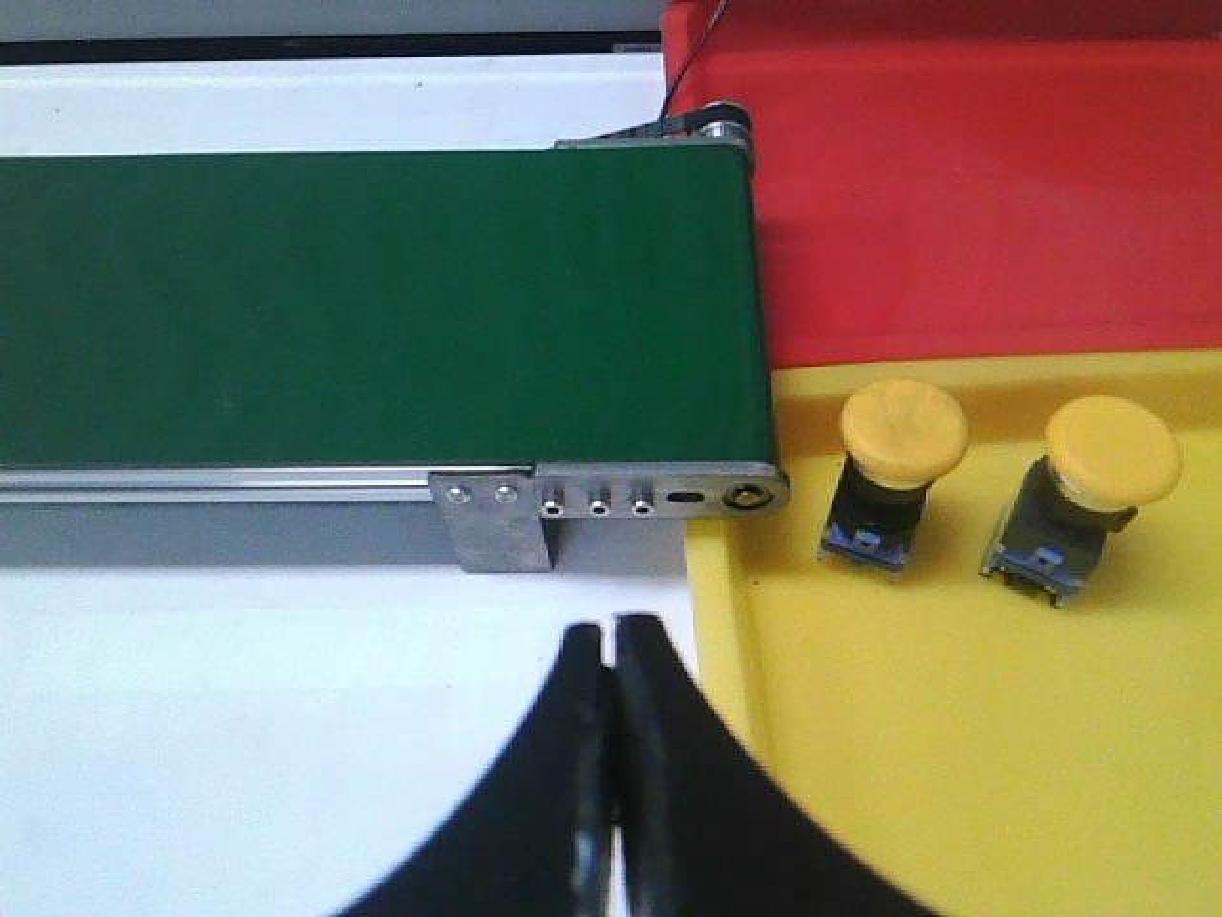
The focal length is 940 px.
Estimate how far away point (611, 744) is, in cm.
8.7
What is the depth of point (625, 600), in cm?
34.4
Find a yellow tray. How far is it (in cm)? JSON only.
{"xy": [1012, 753], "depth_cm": 30.6}
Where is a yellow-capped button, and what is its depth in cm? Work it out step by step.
Location: (902, 425)
Edges: (842, 433), (967, 433)
Size in pixels = 967 − 842 = 125 px
Real size ≈ 3.7 cm
Depth = focal length × real size / size in pixels = 940 × 3.7 / 125 = 27.8 cm
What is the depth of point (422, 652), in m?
0.34
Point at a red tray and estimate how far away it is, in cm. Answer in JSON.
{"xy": [978, 190], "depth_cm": 45.3}
